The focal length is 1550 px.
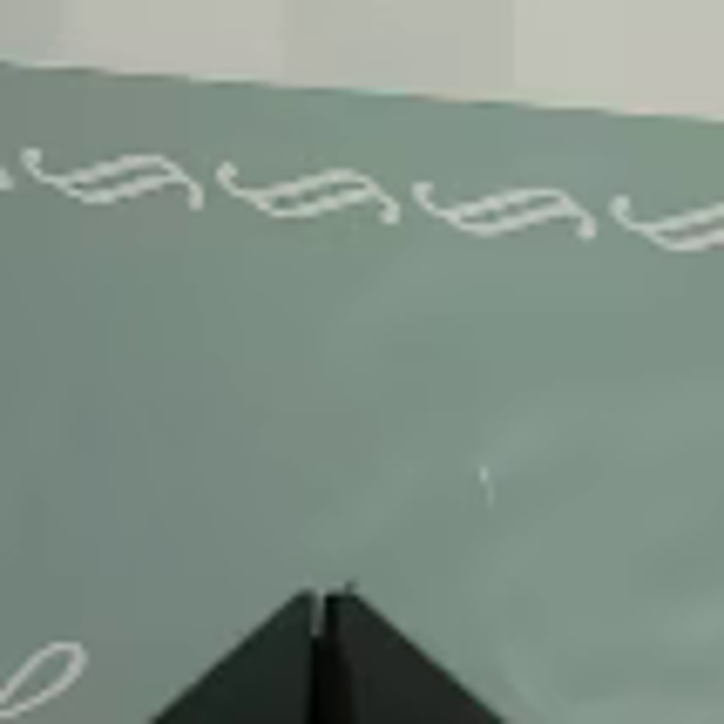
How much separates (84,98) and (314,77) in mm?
44

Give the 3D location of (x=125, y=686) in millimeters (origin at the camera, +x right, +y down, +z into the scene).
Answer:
(-50, 69, 327)

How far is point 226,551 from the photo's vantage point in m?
0.32

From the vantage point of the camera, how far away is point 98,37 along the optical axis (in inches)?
11.47

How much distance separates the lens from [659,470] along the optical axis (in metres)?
0.31

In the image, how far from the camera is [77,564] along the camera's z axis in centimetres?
32.0

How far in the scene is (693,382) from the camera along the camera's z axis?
30.8 cm

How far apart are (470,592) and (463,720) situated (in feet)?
0.55

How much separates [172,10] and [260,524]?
0.342ft

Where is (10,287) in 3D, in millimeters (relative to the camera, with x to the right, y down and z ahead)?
(-70, -15, 305)

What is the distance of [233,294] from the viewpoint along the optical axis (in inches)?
11.98

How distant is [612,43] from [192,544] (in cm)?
13.0

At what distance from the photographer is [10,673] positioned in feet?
1.07

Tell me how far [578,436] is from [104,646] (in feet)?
0.35

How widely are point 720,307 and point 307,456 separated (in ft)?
0.28

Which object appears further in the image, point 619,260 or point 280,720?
point 619,260

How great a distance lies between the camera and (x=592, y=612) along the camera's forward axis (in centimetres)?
32.0

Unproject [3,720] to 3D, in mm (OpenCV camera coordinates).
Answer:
(-76, 76, 329)

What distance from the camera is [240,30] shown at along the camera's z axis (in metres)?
0.29

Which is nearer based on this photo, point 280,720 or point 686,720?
point 280,720

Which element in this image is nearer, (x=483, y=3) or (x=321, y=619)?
(x=321, y=619)
